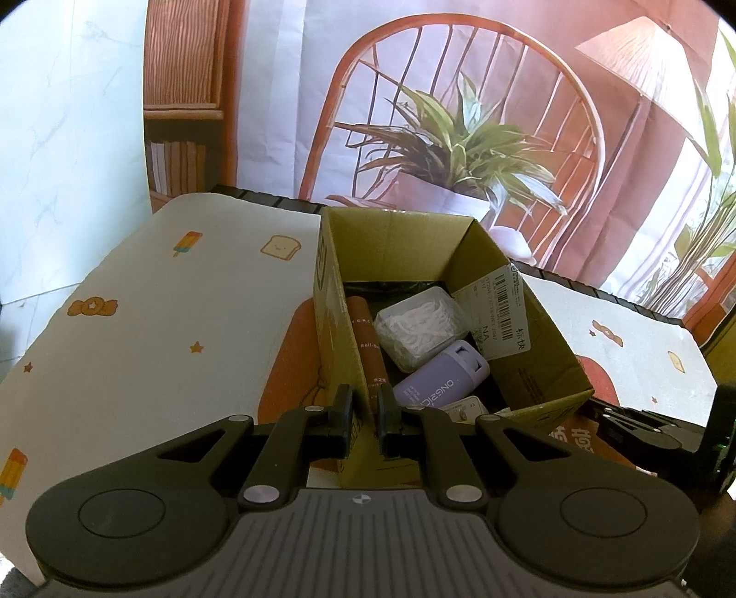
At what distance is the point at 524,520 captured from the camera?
4.8cm

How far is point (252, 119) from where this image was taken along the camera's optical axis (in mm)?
425

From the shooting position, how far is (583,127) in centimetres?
34.1

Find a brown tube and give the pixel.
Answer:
(368, 350)

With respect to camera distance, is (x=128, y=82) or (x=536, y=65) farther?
(x=128, y=82)

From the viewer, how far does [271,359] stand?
11.00 inches

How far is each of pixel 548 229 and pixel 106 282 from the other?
23.46 inches

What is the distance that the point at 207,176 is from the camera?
0.489m

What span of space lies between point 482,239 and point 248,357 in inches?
9.19

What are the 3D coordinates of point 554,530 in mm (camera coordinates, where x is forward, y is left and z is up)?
(44, -33, -38)

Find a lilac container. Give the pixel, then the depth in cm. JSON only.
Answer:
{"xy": [441, 382], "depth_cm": 24.4}

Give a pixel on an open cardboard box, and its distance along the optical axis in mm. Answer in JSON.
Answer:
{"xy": [543, 368], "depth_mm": 231}

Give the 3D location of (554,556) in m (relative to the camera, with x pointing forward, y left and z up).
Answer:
(0.038, -0.031, -0.040)

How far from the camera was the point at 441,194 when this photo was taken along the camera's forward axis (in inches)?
18.15

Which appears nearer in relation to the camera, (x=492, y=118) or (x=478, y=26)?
(x=478, y=26)

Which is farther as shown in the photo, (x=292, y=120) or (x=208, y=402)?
(x=292, y=120)

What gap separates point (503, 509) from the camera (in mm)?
52

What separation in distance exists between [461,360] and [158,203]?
0.601 metres

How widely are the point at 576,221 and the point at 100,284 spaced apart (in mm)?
639

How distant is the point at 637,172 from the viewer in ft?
1.153
